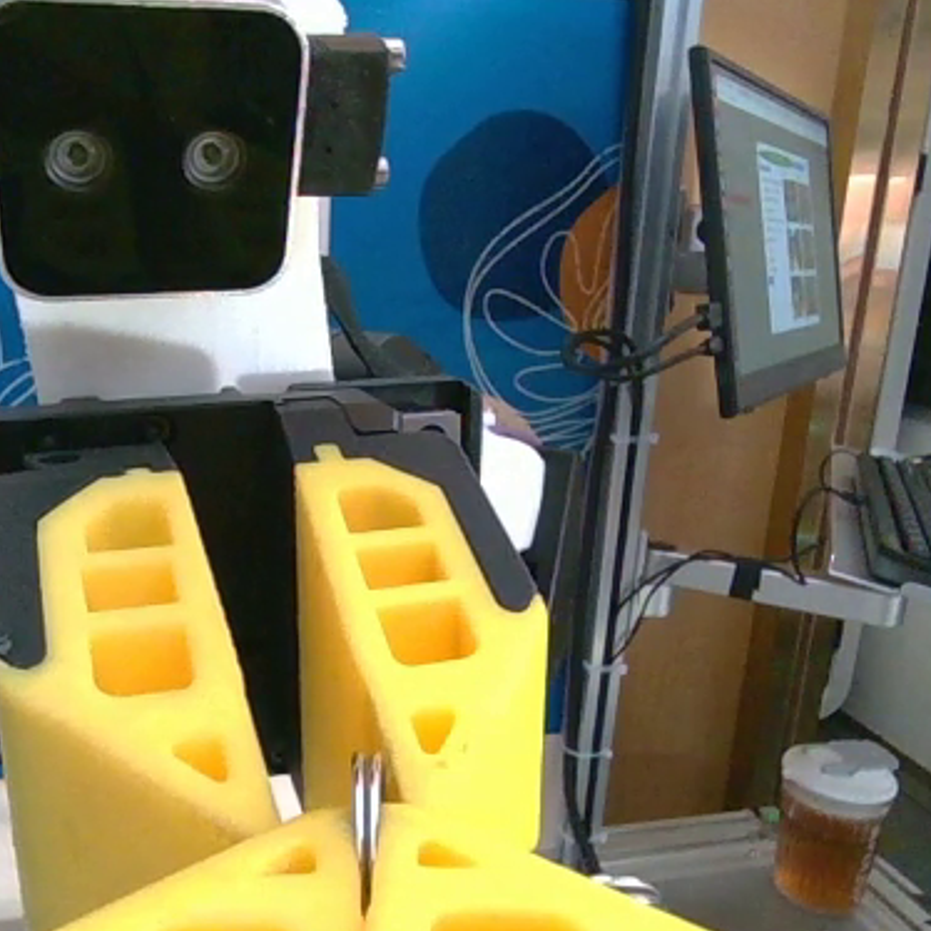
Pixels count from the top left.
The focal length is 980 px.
Input: How long would the cup be if I held it up to a ruler?
A: 0.265 m
B: 0.150 m
Output: B
Input: For the log: distance between the monitor at [767, 227] and the cup at [840, 787]?
A: 0.287 m
B: 0.470 m
Output: B
